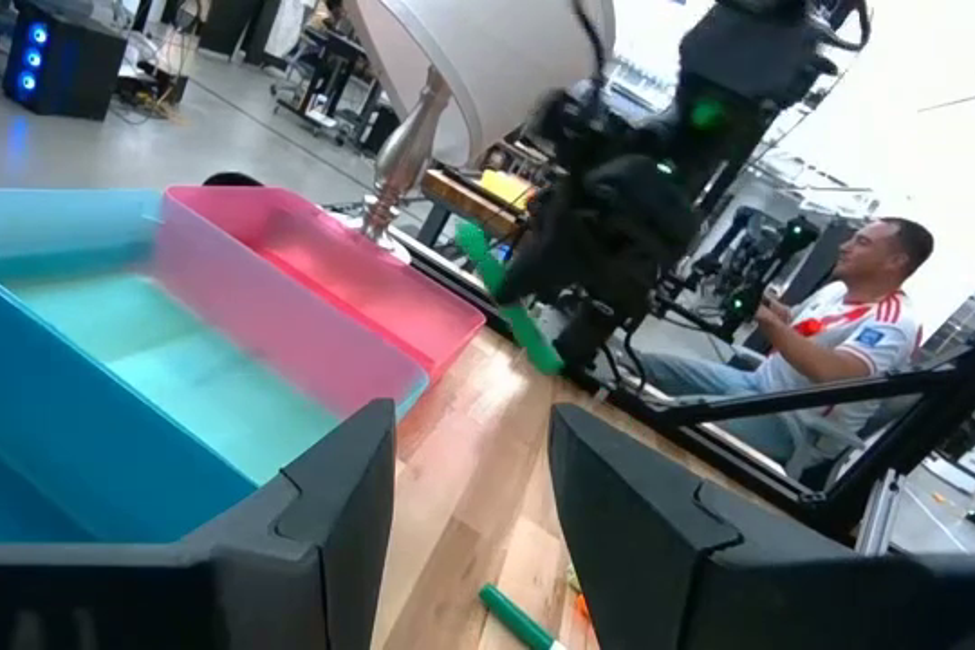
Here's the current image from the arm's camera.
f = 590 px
1. Advance the TCP 34 cm along its approach direction: would it remain short of the green marker at pixel [520, 623]? Format: JSON
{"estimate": false}
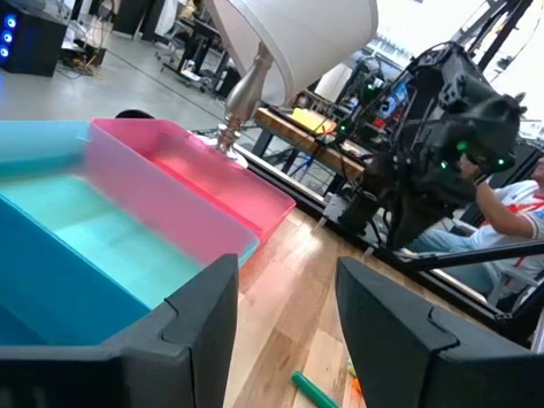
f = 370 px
2. Advance the TCP 20 cm along its approach direction: would it remain short of the green marker at pixel [309, 390]? Format: JSON
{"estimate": false}
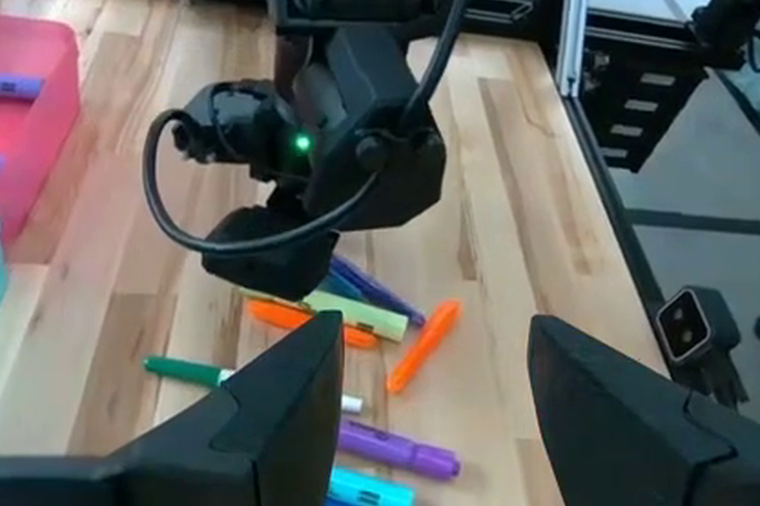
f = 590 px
3. Advance the TCP 10 cm along its approach direction: would it remain short of the purple marker at pixel [363, 439]? Format: JSON
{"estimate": true}
